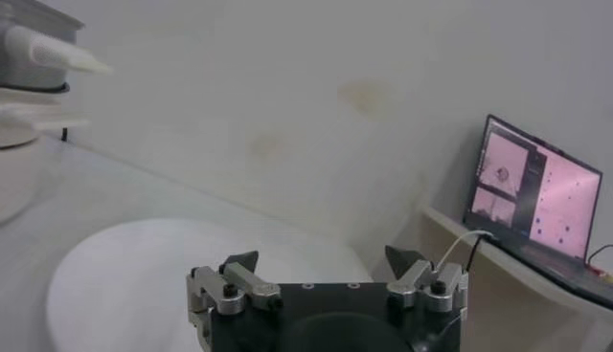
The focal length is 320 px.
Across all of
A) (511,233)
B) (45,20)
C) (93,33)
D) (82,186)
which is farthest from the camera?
(511,233)

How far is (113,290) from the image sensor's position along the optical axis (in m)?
0.293

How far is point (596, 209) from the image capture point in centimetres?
83.7

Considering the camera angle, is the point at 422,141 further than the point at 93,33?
Yes

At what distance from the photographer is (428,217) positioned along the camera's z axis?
757 mm

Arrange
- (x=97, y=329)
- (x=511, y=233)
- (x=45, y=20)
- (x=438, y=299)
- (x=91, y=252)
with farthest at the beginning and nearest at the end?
1. (x=511, y=233)
2. (x=91, y=252)
3. (x=45, y=20)
4. (x=97, y=329)
5. (x=438, y=299)

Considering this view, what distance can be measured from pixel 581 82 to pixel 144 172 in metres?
1.039

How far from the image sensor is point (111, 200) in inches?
18.61

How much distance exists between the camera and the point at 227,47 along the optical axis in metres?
0.636

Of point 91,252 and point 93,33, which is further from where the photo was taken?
point 93,33

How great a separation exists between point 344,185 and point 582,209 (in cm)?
59.8

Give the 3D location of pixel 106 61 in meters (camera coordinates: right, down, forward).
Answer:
(-0.391, -0.233, 0.604)

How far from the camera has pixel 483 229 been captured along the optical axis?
0.671 metres

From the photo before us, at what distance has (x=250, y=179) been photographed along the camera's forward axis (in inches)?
26.98

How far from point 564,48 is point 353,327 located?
938mm

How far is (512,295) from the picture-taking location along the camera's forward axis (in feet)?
2.756

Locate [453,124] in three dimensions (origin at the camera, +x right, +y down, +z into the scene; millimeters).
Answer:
(341, -135, 742)

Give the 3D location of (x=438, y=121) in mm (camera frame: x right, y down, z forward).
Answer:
(302, -140, 734)

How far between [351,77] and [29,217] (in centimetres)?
58.9

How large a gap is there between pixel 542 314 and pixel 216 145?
0.980 m

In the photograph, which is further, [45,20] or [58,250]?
[58,250]

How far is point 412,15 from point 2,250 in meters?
0.768

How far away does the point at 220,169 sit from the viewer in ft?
2.201
